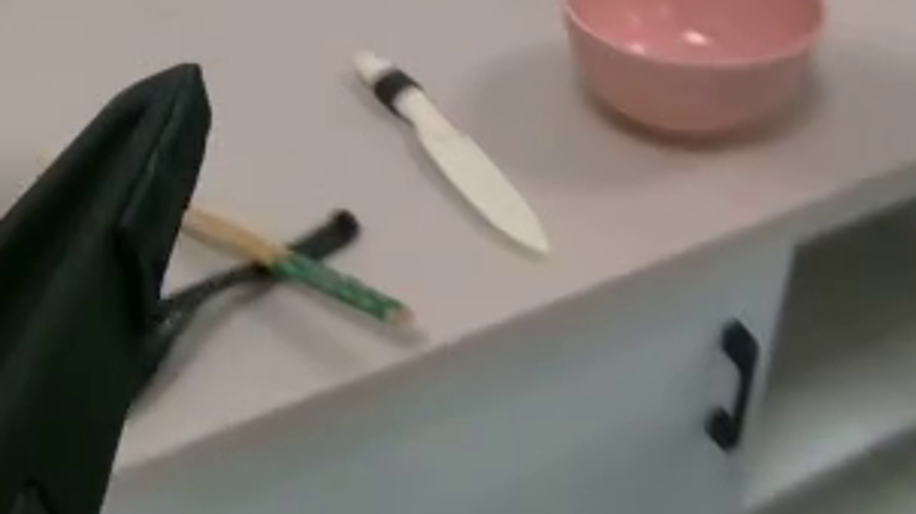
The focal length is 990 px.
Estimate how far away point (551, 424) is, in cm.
54.2
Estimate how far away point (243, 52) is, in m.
0.65
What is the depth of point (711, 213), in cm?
51.7
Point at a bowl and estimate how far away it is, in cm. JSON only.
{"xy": [690, 31], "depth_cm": 62.5}
